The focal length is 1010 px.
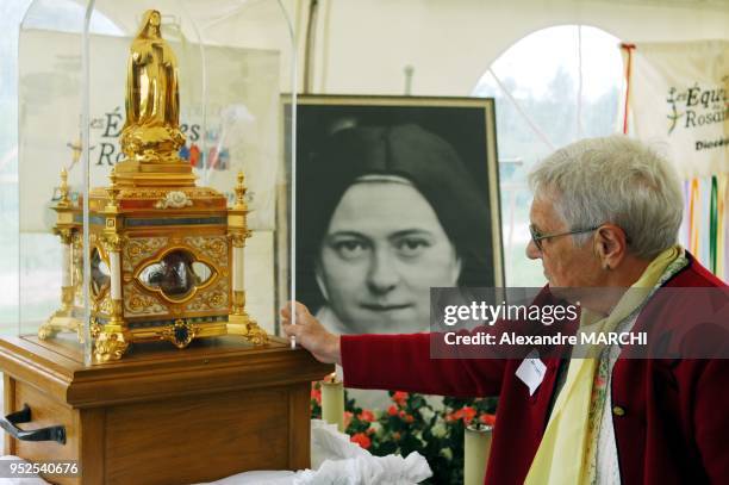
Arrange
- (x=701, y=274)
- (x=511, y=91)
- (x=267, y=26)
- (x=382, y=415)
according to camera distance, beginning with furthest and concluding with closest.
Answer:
1. (x=511, y=91)
2. (x=382, y=415)
3. (x=267, y=26)
4. (x=701, y=274)

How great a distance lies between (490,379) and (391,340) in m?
0.27

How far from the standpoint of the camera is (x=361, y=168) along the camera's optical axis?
15.4 feet

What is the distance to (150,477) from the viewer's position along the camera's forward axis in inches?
77.9

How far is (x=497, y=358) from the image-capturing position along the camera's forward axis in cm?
244

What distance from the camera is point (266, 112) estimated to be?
254 centimetres

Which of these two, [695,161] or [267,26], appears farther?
[695,161]

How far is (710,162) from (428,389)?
3856 millimetres

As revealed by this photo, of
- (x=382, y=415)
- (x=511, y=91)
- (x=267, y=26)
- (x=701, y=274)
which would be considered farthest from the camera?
(x=511, y=91)

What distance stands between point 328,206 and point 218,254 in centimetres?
252

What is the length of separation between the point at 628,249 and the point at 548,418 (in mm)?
446

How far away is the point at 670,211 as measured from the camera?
2.10 metres

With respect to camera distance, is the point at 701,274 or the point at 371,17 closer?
the point at 701,274

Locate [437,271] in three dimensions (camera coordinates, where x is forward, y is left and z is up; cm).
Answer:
(477, -35, -14)

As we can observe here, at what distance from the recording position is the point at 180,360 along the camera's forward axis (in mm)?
1989

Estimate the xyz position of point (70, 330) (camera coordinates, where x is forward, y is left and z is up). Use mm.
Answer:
(2166, 632, -190)

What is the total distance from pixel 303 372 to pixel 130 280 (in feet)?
1.33

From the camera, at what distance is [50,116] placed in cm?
232

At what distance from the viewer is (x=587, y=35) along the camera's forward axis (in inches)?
212

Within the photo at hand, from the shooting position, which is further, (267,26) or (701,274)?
(267,26)

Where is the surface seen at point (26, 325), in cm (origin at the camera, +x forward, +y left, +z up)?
(240, 81, -20)

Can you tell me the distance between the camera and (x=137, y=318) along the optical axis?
205cm

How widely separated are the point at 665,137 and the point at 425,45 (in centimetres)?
155
